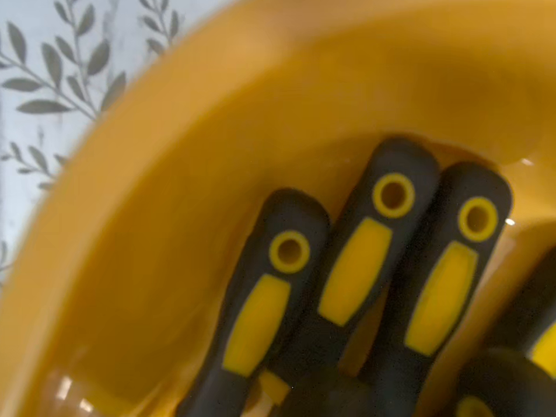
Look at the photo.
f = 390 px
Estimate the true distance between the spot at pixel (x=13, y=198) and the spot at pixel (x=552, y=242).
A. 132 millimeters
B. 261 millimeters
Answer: A
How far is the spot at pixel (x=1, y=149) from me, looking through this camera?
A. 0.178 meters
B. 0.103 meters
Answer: B
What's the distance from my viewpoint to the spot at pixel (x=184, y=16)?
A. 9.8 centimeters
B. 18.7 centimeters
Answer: A
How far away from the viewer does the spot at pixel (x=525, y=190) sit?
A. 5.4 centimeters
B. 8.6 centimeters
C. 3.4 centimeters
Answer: B
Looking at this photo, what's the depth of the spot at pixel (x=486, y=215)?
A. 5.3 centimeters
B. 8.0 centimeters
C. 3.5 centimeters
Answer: B
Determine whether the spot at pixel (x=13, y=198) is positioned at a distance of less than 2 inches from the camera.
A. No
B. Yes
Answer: A
